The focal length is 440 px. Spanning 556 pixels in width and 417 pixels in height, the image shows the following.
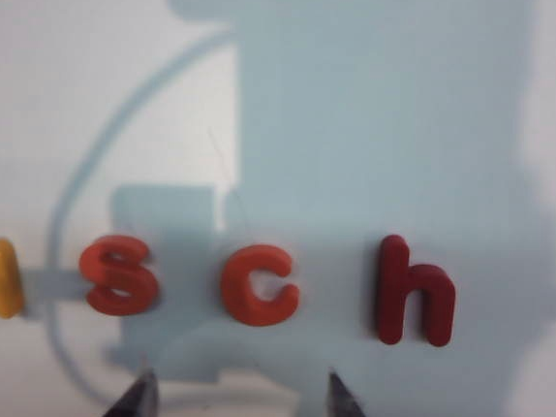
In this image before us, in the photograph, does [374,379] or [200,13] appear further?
[374,379]

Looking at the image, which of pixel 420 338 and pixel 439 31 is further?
pixel 420 338

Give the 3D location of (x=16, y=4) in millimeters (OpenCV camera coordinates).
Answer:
(-67, -52, 114)

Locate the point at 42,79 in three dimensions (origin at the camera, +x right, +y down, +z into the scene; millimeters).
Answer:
(-63, -35, 119)

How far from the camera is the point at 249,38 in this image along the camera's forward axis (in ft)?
0.372

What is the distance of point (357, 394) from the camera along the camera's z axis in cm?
14.1

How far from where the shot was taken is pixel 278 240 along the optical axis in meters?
0.128

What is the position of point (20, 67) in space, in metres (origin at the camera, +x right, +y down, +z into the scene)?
(-0.068, -0.038, 0.119)

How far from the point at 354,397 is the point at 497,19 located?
11.6 cm

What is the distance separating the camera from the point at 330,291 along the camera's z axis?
13.2cm

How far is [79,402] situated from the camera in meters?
0.148

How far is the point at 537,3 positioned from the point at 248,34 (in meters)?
0.071

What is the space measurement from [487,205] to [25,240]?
134mm

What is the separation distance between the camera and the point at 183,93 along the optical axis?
0.387 ft

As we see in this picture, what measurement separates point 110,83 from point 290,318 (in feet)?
0.276

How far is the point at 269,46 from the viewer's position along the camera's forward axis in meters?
0.113

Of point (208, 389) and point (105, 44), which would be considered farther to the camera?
point (208, 389)

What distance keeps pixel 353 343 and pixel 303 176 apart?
0.055 metres

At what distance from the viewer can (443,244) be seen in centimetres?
12.5

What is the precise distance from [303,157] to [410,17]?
44mm

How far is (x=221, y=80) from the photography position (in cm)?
11.6
